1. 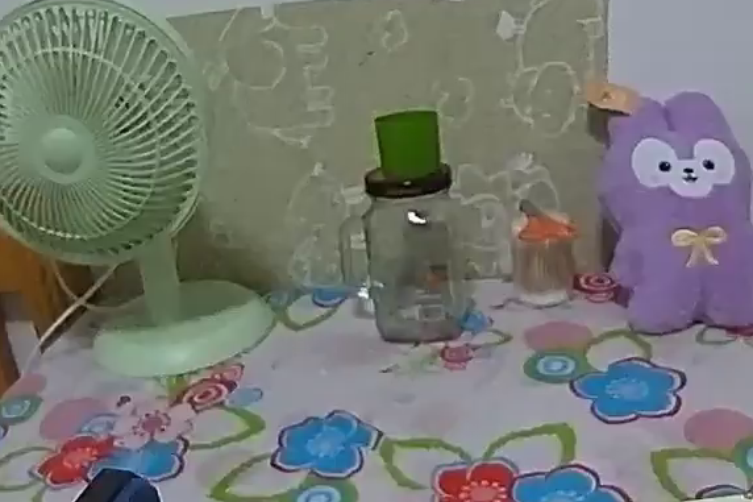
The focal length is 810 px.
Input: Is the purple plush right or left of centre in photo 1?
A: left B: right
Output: B
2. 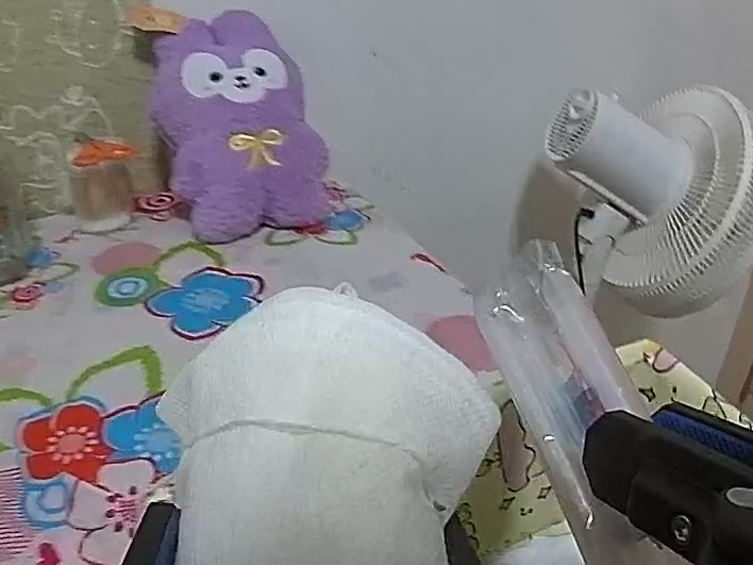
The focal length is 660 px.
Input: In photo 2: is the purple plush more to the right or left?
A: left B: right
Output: A
